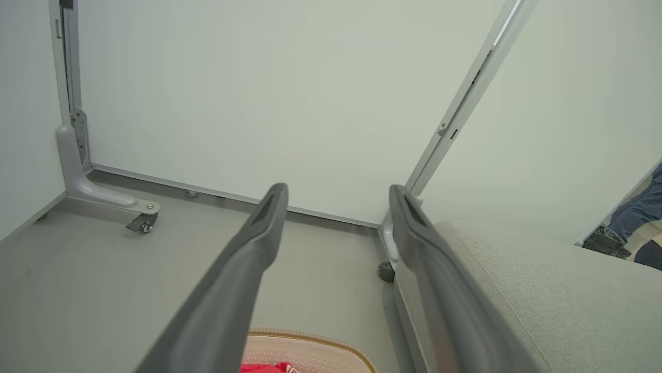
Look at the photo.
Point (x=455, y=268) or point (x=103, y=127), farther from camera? point (x=103, y=127)
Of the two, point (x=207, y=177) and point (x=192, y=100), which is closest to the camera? point (x=192, y=100)
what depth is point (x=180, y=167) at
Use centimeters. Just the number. 73.2
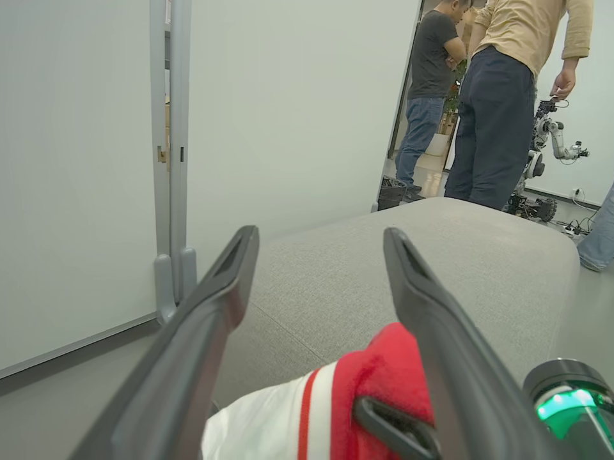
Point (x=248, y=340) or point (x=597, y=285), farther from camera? point (x=597, y=285)
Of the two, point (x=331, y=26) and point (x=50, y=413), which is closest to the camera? point (x=50, y=413)
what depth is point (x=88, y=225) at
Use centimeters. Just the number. 62.6
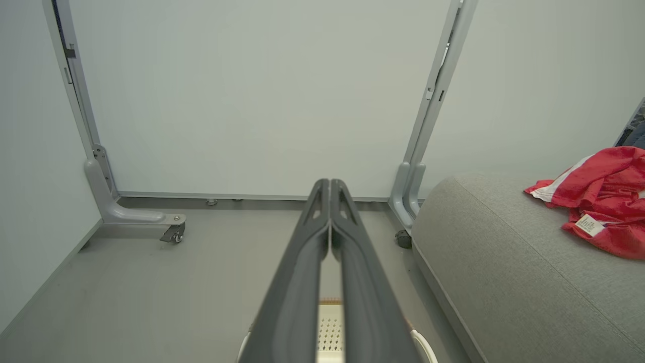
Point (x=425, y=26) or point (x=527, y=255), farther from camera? point (x=425, y=26)
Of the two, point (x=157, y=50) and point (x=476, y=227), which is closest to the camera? point (x=476, y=227)
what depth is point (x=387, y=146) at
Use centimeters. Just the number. 84.8
